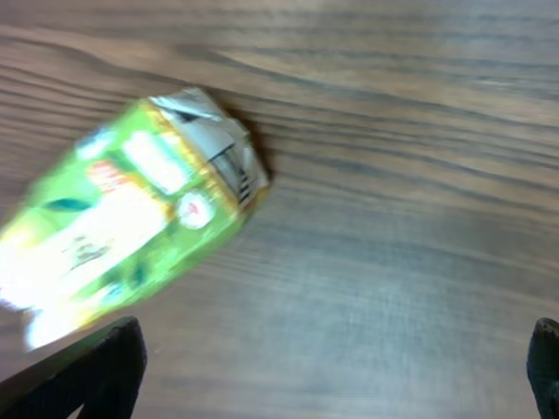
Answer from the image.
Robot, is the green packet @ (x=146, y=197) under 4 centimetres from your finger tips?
No

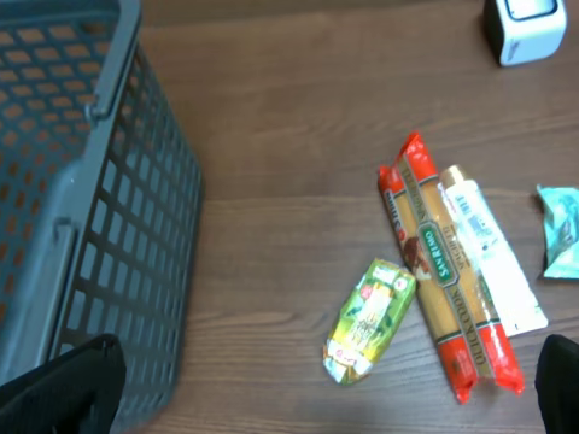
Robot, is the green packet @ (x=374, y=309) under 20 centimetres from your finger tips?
No

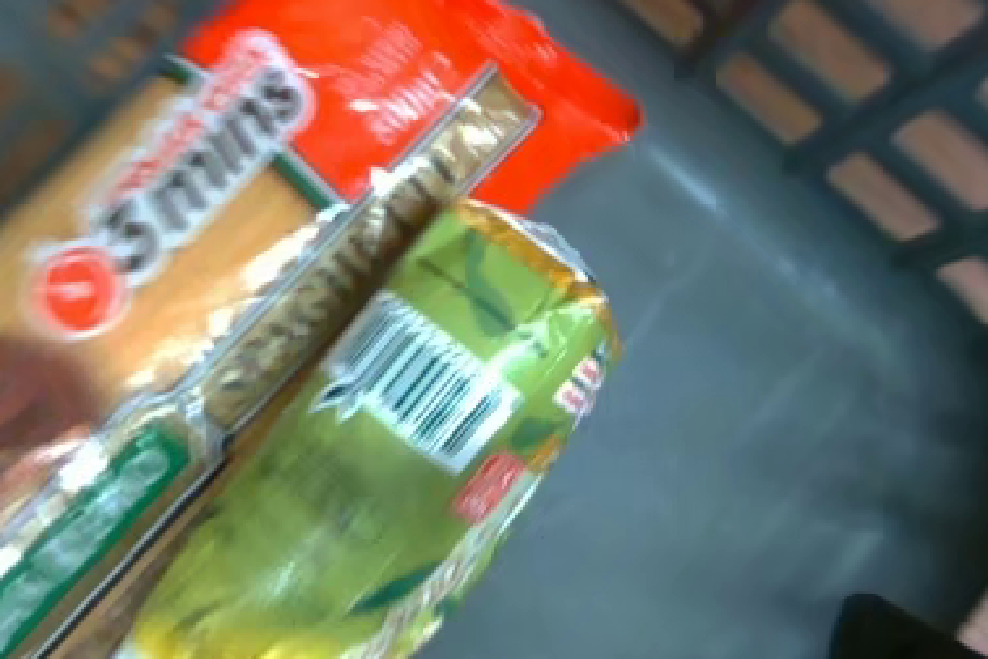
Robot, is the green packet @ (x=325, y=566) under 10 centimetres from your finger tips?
Yes

